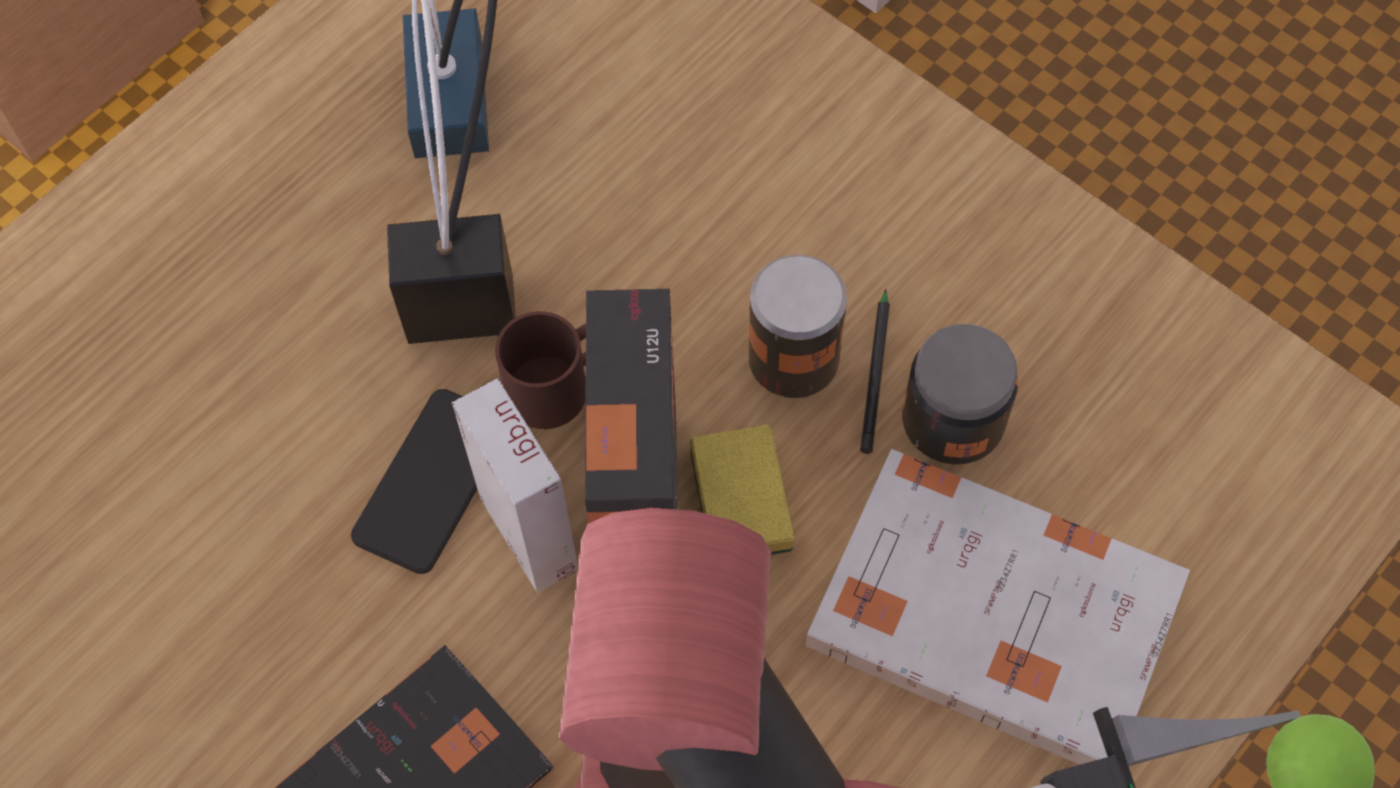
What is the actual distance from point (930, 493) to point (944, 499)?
12 millimetres

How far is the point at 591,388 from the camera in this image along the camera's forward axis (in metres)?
1.29

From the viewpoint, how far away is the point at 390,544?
4.746 feet

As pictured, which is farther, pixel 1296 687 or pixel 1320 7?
pixel 1320 7

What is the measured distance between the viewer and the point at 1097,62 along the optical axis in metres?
2.75

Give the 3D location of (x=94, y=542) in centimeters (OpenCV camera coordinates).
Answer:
(-47.3, 11.6, 145.9)

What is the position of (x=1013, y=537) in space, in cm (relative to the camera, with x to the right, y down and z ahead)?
(23.9, 10.9, 142.2)

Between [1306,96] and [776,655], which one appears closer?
[776,655]

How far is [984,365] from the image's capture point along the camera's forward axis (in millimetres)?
1413

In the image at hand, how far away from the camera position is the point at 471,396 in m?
1.31

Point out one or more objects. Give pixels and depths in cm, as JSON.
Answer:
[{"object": "phone", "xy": [420, 491], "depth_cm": 146.6}, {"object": "book", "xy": [997, 608], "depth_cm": 139.7}]

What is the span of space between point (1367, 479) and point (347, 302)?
2.736 ft

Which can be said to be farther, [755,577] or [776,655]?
[776,655]

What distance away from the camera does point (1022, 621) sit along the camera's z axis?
139.2cm

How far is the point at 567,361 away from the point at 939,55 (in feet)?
4.60

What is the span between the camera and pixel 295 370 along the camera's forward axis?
4.997 ft

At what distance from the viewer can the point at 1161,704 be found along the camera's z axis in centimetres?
139.3

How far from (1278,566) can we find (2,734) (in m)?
0.97
